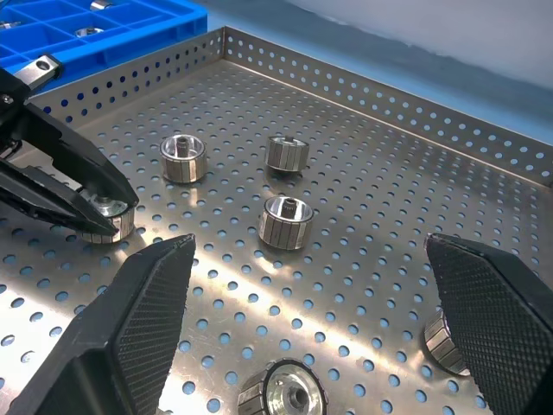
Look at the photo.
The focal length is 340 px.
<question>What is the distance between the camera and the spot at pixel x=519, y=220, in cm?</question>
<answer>around 33.2 centimeters</answer>
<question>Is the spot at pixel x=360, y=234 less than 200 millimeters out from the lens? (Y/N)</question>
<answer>N</answer>
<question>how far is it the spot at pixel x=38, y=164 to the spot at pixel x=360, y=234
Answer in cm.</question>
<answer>around 26.8 centimeters</answer>
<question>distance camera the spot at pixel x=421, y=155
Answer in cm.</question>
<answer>around 38.7 centimeters</answer>
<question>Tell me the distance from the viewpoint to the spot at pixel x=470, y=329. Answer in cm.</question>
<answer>around 7.9 centimeters</answer>
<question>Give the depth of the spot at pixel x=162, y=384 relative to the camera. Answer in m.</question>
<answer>around 0.075 meters</answer>
